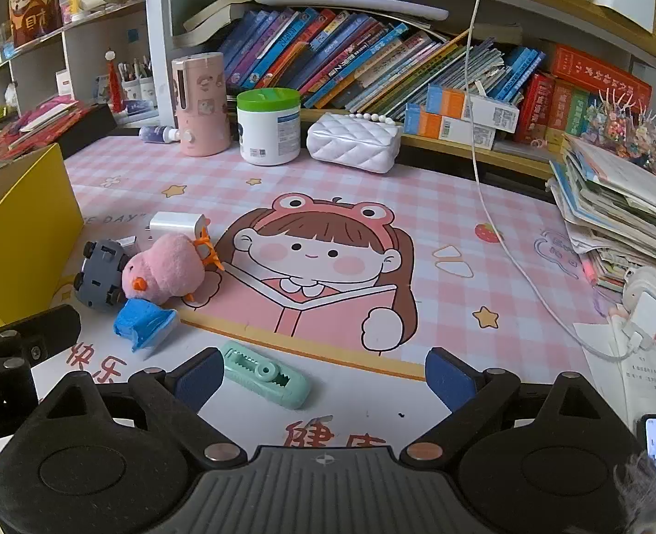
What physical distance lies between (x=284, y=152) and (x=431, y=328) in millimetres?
329

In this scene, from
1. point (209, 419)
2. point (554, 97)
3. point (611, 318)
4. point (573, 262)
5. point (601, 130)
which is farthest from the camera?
point (554, 97)

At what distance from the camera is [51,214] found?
283 mm

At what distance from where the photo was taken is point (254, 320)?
273 mm

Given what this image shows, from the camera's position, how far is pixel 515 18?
1.436 feet

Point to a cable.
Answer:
(514, 261)

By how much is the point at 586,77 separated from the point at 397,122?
366 millimetres

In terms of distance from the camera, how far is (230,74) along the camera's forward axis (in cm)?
57.4

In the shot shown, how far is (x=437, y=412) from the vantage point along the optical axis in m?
0.216

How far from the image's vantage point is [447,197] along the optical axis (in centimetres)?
44.1

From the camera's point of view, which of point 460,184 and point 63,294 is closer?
point 63,294

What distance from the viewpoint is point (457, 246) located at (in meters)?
0.359

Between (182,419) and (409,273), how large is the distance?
0.919 ft

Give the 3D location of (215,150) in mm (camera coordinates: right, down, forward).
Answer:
(-182, -189, 516)

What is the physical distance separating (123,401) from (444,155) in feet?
1.761

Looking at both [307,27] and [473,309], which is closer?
[473,309]

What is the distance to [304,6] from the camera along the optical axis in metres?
0.467

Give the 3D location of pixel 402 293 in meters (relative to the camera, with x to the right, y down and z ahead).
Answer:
(0.066, 0.024, 0.303)
